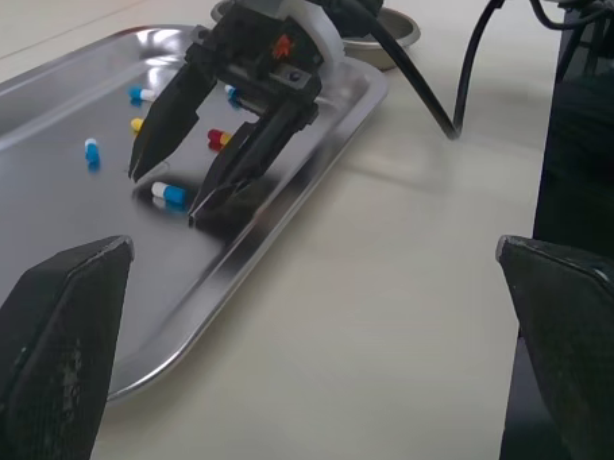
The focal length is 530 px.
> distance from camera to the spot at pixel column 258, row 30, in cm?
About 24.2 cm
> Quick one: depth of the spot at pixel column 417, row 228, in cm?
About 26.0 cm
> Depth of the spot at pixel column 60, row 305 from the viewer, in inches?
About 2.7 in
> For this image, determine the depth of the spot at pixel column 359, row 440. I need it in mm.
About 175 mm
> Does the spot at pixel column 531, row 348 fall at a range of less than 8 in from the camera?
Yes
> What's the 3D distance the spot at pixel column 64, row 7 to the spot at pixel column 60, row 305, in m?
About 0.522 m
